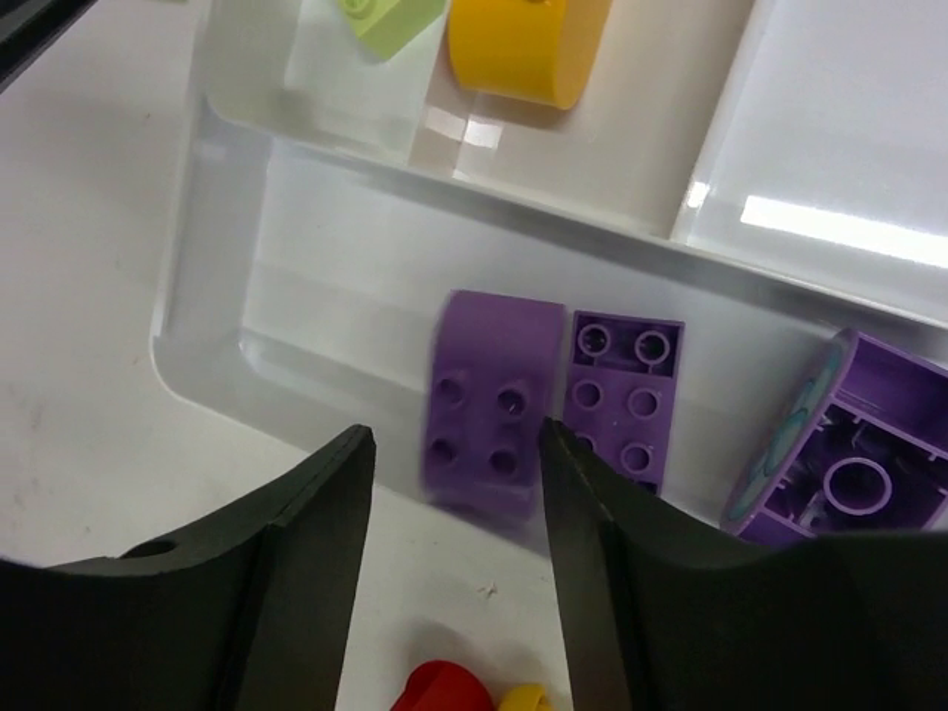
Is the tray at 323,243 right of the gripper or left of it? left
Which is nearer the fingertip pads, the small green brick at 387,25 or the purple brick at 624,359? purple brick
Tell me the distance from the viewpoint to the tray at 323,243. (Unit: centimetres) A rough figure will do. 22
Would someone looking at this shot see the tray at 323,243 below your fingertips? no
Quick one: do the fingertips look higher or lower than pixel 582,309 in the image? lower
